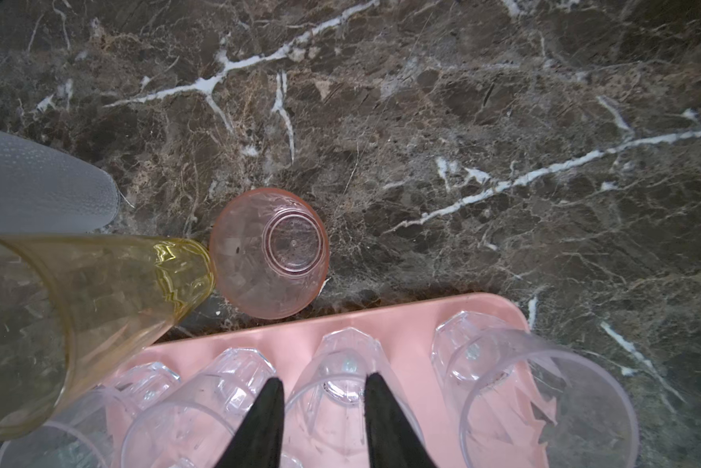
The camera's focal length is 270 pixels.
If the goal is to move the gripper away from the salmon-pink rectangular tray near (400, 325), is the correct sideways direction left or right? left
fingertips to the right of the tall amber-yellow translucent tumbler near (55, 305)? True or false? true
The salmon-pink rectangular tray near (400, 325) stays put while the tall amber-yellow translucent tumbler near (55, 305) is moved to it. Is that move closer to the camera or farther from the camera? farther
